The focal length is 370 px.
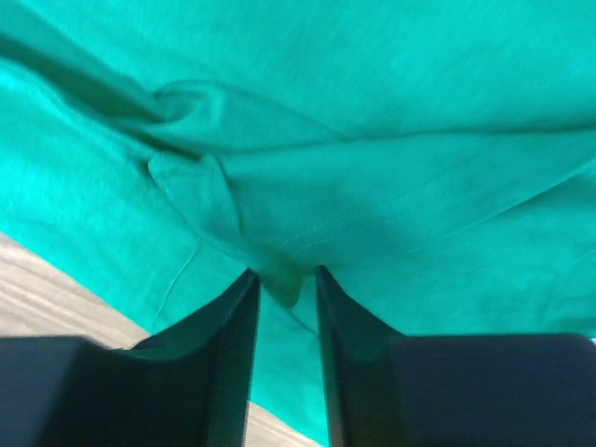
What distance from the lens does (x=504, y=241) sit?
146 millimetres

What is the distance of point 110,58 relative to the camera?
5.43 inches

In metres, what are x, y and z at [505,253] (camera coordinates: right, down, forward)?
(0.083, 0.011, 0.148)

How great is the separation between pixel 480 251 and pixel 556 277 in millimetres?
34

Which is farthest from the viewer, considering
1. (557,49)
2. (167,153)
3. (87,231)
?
(87,231)

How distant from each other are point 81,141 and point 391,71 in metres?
0.129

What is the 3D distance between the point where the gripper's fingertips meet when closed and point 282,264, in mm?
8

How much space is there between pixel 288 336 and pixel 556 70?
0.484ft

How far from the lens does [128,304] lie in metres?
0.185

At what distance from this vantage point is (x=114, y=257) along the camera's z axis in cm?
17.5

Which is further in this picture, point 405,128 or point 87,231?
point 87,231

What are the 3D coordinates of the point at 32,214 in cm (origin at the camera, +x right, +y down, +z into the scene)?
(-12.5, -0.5, 17.0)

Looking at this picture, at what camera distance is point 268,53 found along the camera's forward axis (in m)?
0.132

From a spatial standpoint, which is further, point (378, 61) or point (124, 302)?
point (124, 302)

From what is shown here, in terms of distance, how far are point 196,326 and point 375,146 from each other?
3.55 inches

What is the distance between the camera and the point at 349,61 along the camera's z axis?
0.427 ft

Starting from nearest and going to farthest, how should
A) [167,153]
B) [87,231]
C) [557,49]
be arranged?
[557,49], [167,153], [87,231]

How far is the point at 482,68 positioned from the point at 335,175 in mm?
63

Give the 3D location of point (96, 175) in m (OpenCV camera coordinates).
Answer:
(-0.088, -0.022, 0.158)

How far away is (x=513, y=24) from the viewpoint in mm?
120

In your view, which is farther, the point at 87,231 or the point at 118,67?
the point at 87,231

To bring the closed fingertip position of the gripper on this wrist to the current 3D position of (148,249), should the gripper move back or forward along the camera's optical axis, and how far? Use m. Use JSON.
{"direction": "forward", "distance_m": 0.022}

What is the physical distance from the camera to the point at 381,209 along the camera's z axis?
14.3 cm

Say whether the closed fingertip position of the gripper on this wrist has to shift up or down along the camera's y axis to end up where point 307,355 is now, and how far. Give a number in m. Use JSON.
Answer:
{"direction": "down", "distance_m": 0.042}

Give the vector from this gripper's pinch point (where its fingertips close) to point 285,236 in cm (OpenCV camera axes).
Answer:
(-0.1, -1.5, 0.4)

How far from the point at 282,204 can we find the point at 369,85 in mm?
55

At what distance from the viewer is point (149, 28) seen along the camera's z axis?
0.431 ft
